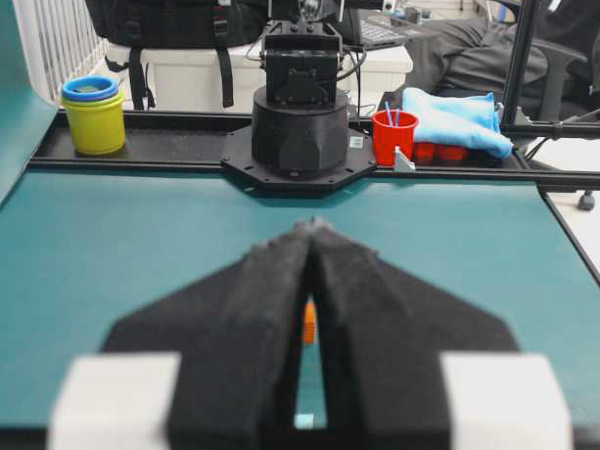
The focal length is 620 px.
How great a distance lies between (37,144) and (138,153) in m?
0.123

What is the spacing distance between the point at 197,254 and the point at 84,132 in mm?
277

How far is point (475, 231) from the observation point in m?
0.662

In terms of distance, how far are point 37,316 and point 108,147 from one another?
32.5cm

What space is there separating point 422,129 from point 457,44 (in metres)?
1.058

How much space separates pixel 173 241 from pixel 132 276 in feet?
0.226

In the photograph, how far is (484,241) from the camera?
0.646 m

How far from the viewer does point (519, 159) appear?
81.1 centimetres

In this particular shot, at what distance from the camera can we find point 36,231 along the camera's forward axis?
2.087 feet

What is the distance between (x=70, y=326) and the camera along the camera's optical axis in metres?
0.511

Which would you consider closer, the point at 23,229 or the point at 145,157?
the point at 23,229

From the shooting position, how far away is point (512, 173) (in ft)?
2.512

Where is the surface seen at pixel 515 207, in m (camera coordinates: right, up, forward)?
(0.244, 0.019, 0.707)

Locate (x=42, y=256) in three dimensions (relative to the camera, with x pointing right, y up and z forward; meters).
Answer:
(-0.248, -0.031, 0.597)

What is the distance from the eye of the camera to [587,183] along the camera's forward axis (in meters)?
0.757

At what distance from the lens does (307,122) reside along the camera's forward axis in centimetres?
66.5

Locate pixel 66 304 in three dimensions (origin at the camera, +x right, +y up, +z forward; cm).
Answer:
(-20.2, -6.9, 53.5)

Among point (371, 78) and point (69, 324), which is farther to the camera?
point (371, 78)

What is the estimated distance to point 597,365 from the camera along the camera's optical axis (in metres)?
0.491

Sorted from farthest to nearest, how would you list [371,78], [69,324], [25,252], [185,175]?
[371,78] > [185,175] > [25,252] > [69,324]

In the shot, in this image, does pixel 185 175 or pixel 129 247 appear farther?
pixel 185 175

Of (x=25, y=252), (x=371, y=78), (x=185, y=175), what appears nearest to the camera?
(x=25, y=252)

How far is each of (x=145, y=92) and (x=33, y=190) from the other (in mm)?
529
